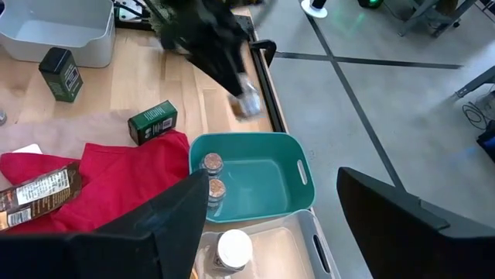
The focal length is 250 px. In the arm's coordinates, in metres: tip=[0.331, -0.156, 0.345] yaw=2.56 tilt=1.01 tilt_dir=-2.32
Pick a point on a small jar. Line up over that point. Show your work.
Small jar: pixel (212, 163)
Where the gripper would land: below the picture
Error right in the picture ≈ 0.004 m
Error up in the picture ≈ 0.171 m
Picture right, in the arm's axes = (cos(yaw), sin(yaw)) = (cos(2.56), sin(2.56)) = (-0.836, 0.549)
Picture up, in the arm's axes = (-sin(yaw), cos(yaw)) = (-0.549, -0.836)
Move = error right × picture right + error up × picture up = 0.004 × (-0.836, 0.549) + 0.171 × (-0.549, -0.836) = (-0.097, -0.141) m
New position = tip + move = (0.331, -0.156) + (-0.097, -0.141) = (0.234, -0.297) m
Distance to move = √((-0.097)² + (-0.141)²) = 0.171 m
Lined up before moving (within 0.02 m)? 0.171 ≥ 0.02, so no
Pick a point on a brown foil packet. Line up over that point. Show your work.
Brown foil packet: pixel (36, 197)
Where the gripper would land: below the picture
Error right in the picture ≈ -0.242 m
Error up in the picture ≈ 0.095 m
Picture right, in the arm's axes = (cos(yaw), sin(yaw)) = (cos(2.56), sin(2.56)) = (-0.836, 0.549)
Picture up, in the arm's axes = (-sin(yaw), cos(yaw)) = (-0.549, -0.836)
Move = error right × picture right + error up × picture up = -0.242 × (-0.836, 0.549) + 0.095 × (-0.549, -0.836) = (0.150, -0.212) m
New position = tip + move = (0.331, -0.156) + (0.150, -0.212) = (0.481, -0.368) m
Distance to move = √(0.150² + (-0.212)²) = 0.260 m
Lined up before moving (within 0.02 m)? 0.260 ≥ 0.02, so no
